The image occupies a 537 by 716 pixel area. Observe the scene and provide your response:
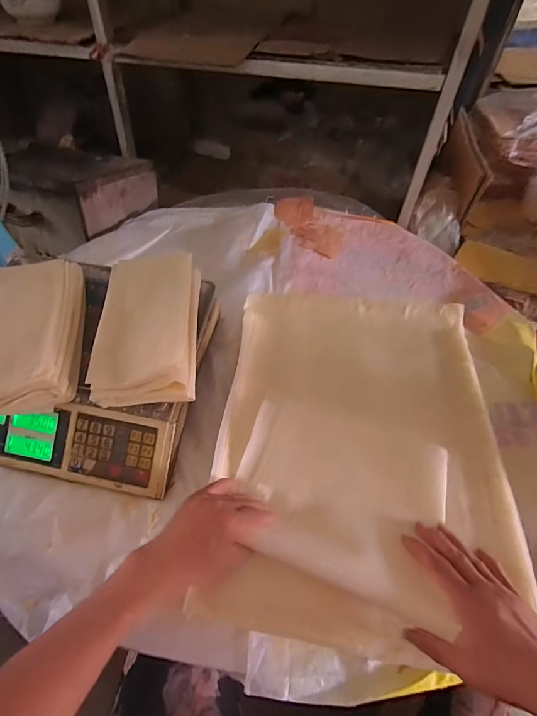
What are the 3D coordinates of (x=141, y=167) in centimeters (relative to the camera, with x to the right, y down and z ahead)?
(-31.9, -47.6, 91.9)

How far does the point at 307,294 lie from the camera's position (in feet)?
2.261

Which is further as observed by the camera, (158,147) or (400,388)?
(158,147)

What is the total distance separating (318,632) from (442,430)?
0.280 m

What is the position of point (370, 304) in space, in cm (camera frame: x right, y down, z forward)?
(16.9, -9.2, 67.3)

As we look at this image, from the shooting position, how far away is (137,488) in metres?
0.462

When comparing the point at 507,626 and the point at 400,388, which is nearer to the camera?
the point at 507,626

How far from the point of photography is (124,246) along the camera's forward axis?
786mm

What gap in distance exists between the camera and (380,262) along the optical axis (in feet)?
2.675

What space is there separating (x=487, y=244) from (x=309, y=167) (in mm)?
615

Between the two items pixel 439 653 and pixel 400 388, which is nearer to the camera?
pixel 439 653

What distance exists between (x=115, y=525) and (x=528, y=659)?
16.10 inches

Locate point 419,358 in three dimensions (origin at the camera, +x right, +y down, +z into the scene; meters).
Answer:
(0.222, -0.001, 0.597)

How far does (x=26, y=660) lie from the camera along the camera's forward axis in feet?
0.934

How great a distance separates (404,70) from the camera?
0.716m

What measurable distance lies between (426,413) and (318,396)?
14.1cm

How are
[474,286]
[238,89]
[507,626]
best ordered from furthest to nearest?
1. [238,89]
2. [474,286]
3. [507,626]

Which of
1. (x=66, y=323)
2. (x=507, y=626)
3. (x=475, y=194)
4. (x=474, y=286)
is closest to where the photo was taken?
(x=507, y=626)

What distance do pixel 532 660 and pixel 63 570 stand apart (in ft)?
1.481

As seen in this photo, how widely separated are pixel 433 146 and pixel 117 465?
808 millimetres

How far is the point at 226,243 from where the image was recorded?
0.794 m

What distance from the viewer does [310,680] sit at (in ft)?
1.302

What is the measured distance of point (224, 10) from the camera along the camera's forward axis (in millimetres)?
1052
